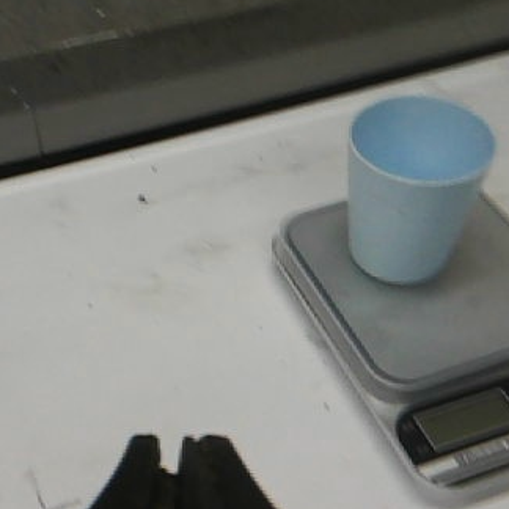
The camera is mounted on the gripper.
Query: width of the cup at (417, 187)?
Options: 7.0 centimetres | 4.6 centimetres | 10.6 centimetres | 3.0 centimetres
Result: 7.0 centimetres
Query: How long is the cup at (417, 187), measured along its longest visible side?
Options: 10.3 centimetres | 16.5 centimetres
Result: 10.3 centimetres
